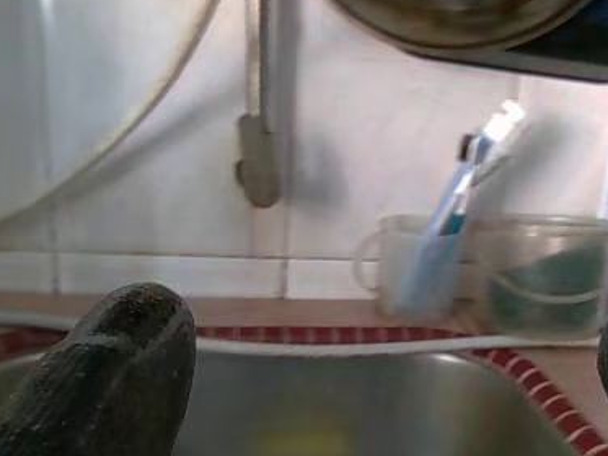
What depth does the camera see the point at (396, 336) at?
52.2cm
What depth does the camera see the point at (188, 197) at?
55.2cm
What depth does the camera see the point at (13, 285) at?
55.3cm
What depth does the camera see the point at (453, 204) at?
50.6cm
What depth does the camera see the point at (527, 101) at?
56.2cm
What depth does the camera see the point at (491, 85) at?
55.6cm
Check: the point at (421, 43) nearer than 20cm to camera? Return a boolean.
false
